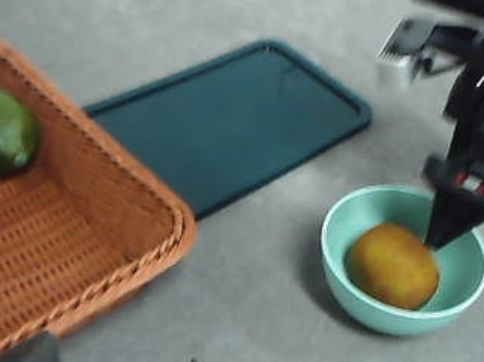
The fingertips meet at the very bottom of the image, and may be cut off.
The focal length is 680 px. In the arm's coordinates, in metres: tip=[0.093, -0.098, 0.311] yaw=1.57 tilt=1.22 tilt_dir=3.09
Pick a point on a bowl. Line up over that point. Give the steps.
Bowl: at (405, 323)
Spot straight below the gripper: below the image
Offset right in the image: about 0.094 m
Offset up in the image: about 0.212 m
Image right, in the arm's axes = (cos(yaw), sin(yaw)) = (cos(1.57), sin(1.57)) = (0.001, 1.000)
Image up, in the arm's axes = (-sin(yaw), cos(yaw)) = (-1.000, 0.001)
Move = offset right * image right + offset up * image up = 0.094 * (0.001, 1.000) + 0.212 * (-1.000, 0.001) = (-0.212, 0.094) m
Target = tip + move = (0.093, -0.098) + (-0.212, 0.094) = (-0.119, -0.004) m
Distance to move = sqrt((-0.212)^2 + 0.094^2) = 0.232 m
Lined up before the move (within 0.02 m)? 0.232 >= 0.02, so no
